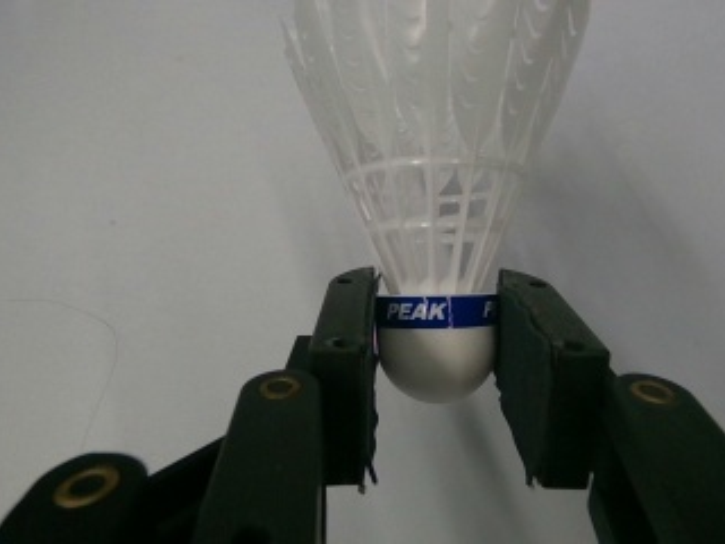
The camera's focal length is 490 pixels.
Relative to the camera, is the spot at pixel (177, 202) nearer than the shuttlecock near (440, 171)? (yes/no)
Answer:
No.
If you measured straight from the spot at pixel (381, 395) to the shuttlecock near (440, 171) with a ruler, what would you get? I need it in centimeters.
Answer:
7.6 cm.
Checking: how far is the spot at pixel (461, 440) from my camera right now? I need it in centimeters.
Answer:
13.2 cm.
From where this photo was taken, how far away is the spot at pixel (381, 395)? I need it in centimeters.
Answer:
14.0 cm.
camera to the spot at pixel (708, 198) distance pls
I need it in centimeters.
Answer:
14.0 cm.
Tell me how far into the scene the spot at pixel (105, 517) sits, measured from the camera. I need it in centimeters.
Answer:
5.3 cm.
